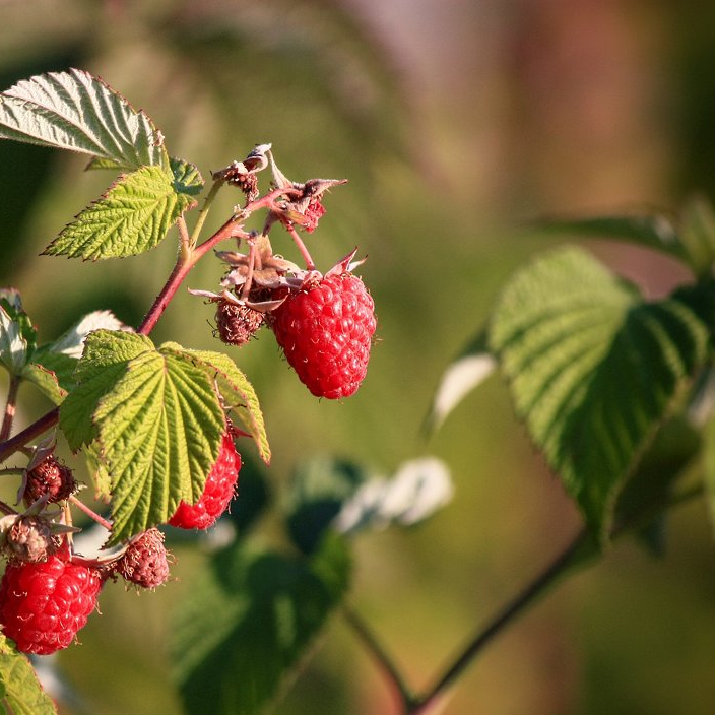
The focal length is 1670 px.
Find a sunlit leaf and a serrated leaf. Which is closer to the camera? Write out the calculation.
Sunlit leaf: at (63, 120), depth ≈ 24.8 cm
Serrated leaf: at (600, 365), depth ≈ 33.8 cm
Comparison: 24.8 < 33.8
Closer to the camera: sunlit leaf
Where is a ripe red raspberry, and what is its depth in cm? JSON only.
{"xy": [327, 333], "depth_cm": 25.6}
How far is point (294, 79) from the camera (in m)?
0.480
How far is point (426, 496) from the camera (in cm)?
39.9
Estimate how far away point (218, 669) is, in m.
0.362
